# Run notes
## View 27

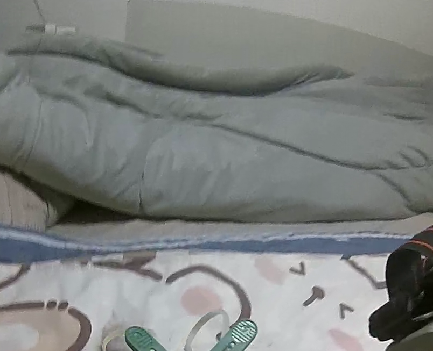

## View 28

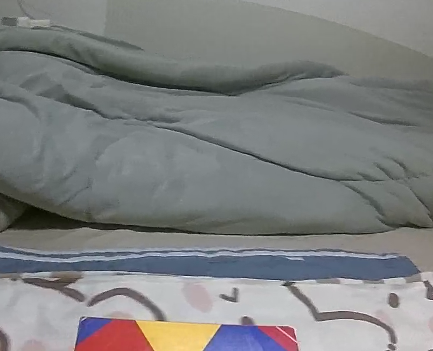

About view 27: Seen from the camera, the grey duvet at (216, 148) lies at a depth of 0.720 m.
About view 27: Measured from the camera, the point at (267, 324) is 0.423 m away.
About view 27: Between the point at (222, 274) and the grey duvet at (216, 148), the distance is 0.299 m.
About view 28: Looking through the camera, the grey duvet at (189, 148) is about 0.705 m away.
